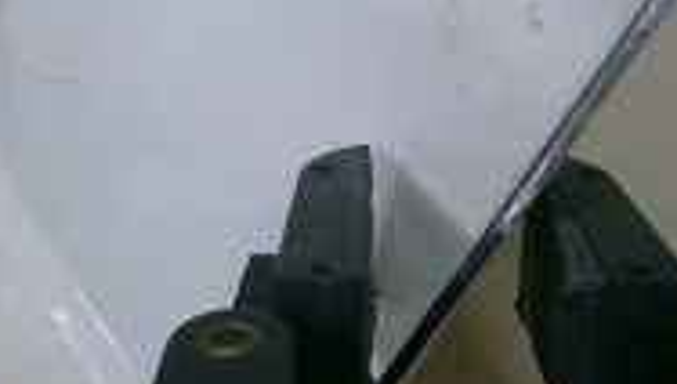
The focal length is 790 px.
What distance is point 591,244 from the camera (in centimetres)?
7.5

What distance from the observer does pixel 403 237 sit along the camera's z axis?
9.5 cm

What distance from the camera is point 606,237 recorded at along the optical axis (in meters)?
0.08

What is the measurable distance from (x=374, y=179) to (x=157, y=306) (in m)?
0.05

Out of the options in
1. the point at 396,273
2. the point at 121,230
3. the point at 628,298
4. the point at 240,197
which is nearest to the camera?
the point at 628,298

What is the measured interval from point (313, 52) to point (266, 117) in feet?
0.04

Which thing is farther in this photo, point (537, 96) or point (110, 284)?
point (110, 284)

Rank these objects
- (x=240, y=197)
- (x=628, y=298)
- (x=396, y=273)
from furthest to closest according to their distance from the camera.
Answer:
1. (x=240, y=197)
2. (x=396, y=273)
3. (x=628, y=298)

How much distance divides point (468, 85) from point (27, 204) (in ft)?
0.34

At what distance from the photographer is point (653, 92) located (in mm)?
140

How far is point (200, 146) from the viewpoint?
0.407ft

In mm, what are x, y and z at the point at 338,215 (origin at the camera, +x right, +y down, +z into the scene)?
(0, 2, 82)

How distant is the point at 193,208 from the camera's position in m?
0.12

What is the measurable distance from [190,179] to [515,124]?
5.8 centimetres

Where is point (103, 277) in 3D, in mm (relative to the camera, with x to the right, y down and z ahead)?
(-41, 15, 140)

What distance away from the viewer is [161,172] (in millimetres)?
131

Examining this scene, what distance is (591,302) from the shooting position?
0.229 ft

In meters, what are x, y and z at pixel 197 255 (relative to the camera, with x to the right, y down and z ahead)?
(-0.021, 0.010, 0.123)

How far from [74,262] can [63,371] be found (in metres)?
0.02

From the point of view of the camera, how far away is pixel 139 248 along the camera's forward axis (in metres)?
0.13
